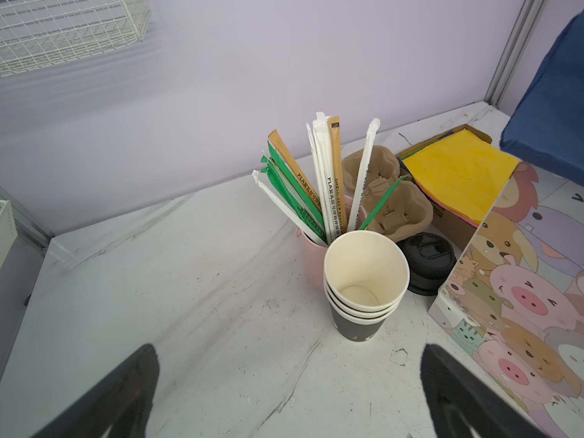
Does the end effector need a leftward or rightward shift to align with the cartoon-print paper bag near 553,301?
Easy: right.
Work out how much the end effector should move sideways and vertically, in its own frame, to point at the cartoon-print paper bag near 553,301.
Move 21.0cm to the right and 6.7cm down.
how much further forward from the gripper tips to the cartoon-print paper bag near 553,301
9.5cm from the fingertips.
